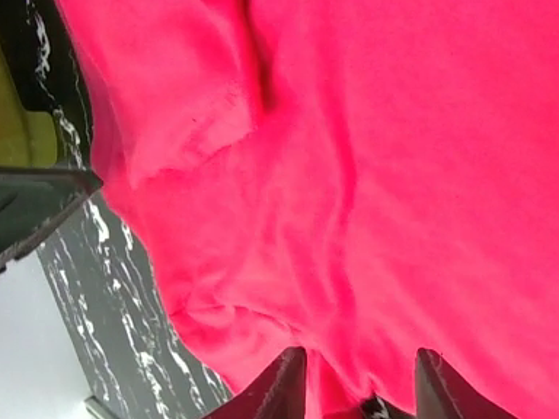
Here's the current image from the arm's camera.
- does the tool need to go right to center on the cloth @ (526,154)
Reply YES or NO.
- YES
- Along the gripper's axis, how far is the cloth ahead of the jaws, in m? Reply in plain English.
- Looks like 0.072 m.
